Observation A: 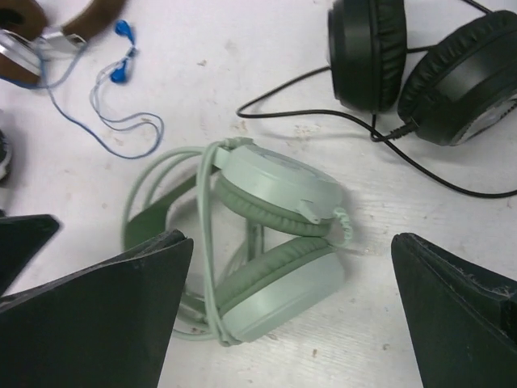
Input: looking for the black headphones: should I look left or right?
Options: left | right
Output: right
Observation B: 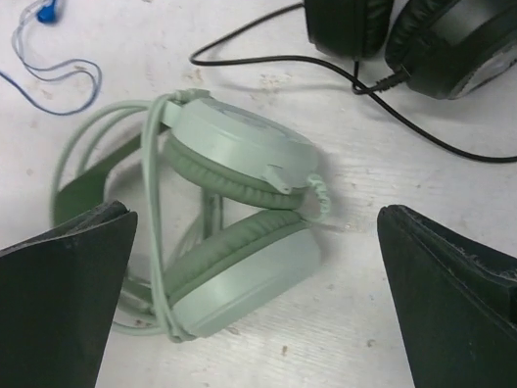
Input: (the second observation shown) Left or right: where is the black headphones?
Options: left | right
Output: right
